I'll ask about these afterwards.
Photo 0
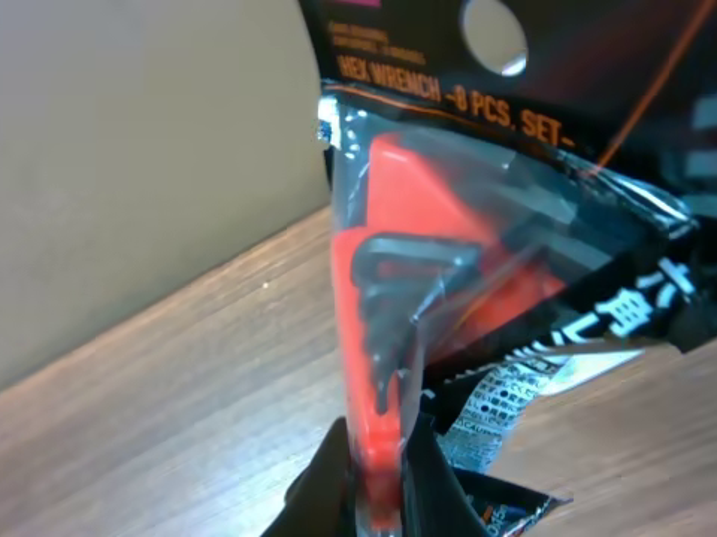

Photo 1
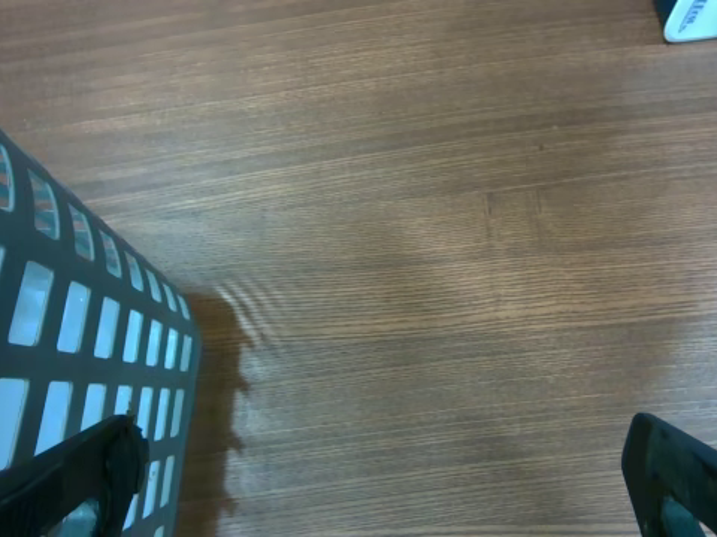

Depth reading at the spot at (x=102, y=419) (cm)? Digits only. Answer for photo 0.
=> 35.6
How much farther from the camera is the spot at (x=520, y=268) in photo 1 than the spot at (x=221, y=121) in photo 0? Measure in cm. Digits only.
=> 6.4
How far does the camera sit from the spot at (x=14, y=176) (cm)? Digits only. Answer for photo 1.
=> 15.3
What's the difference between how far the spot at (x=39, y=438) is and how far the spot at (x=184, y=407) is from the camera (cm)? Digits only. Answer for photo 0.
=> 5.0
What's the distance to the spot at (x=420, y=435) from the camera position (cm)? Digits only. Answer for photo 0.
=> 8.2
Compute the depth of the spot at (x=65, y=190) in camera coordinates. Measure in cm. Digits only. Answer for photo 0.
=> 27.8
